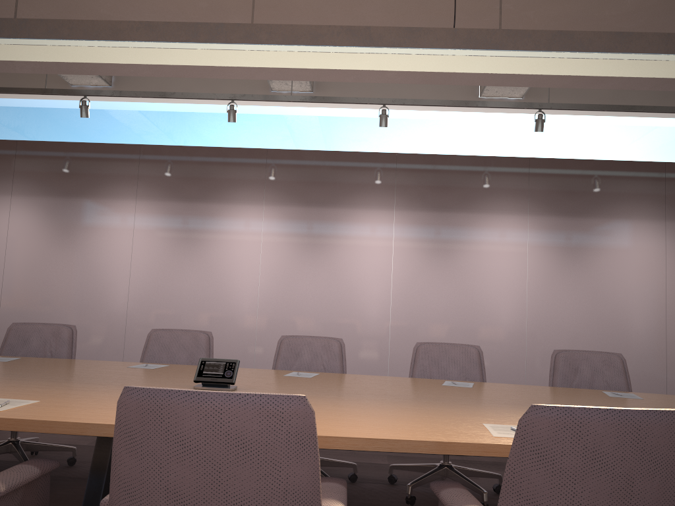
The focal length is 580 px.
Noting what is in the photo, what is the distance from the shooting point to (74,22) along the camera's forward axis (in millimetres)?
2925

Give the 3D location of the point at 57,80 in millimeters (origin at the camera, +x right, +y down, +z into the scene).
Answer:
(-3477, -2150, 7264)

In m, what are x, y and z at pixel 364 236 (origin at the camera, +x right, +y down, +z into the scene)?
(0.31, -0.20, 6.88)

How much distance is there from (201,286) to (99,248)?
1324 millimetres

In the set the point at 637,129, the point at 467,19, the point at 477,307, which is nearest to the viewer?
the point at 467,19

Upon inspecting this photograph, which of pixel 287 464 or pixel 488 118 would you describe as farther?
pixel 488 118

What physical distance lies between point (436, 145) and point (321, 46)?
463 cm

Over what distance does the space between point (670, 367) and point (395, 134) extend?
4164 millimetres

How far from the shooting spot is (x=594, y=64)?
2.84 m

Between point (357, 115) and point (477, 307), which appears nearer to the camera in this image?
point (477, 307)

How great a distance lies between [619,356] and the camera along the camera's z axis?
3.96 m

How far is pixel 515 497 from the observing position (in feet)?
4.78

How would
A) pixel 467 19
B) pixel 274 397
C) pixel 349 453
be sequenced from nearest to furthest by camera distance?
pixel 274 397 → pixel 467 19 → pixel 349 453

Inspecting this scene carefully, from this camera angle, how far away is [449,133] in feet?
23.9

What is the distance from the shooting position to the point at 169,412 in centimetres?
137

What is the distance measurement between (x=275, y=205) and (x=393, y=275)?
5.35 feet

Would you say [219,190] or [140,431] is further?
[219,190]

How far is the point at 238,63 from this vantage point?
9.94ft

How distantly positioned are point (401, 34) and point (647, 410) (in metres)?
2.07

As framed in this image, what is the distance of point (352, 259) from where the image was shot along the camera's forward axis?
22.5 feet

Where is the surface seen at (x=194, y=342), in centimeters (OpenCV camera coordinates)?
(-104, 65, 422)

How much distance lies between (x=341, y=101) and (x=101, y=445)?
14.1 ft

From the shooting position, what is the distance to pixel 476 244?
6.81 meters
